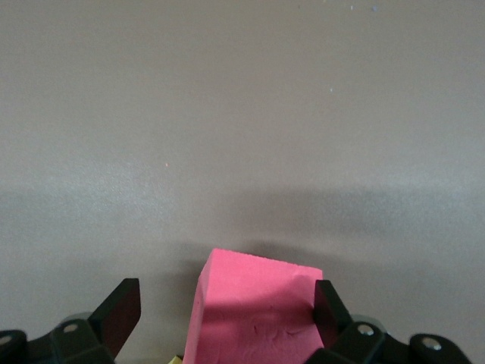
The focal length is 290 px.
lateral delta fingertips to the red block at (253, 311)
1.5cm to the right
